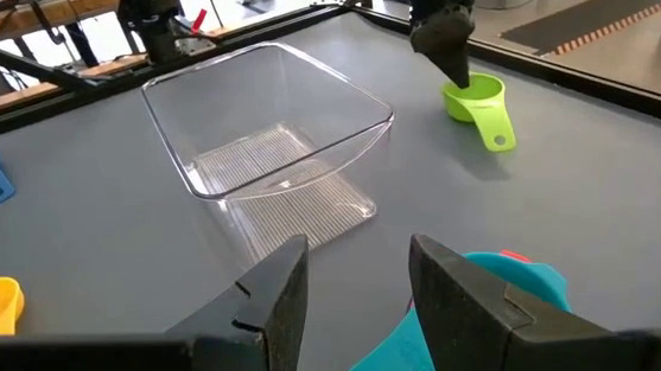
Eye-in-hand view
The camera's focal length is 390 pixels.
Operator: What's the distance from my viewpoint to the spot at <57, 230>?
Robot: ~40.4 centimeters
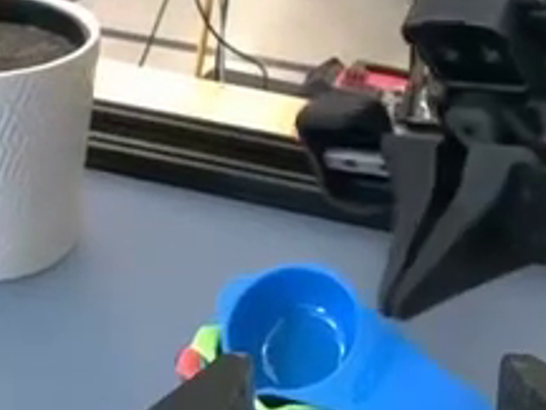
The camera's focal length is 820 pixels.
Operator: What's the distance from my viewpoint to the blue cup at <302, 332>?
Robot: ~36.6 centimeters
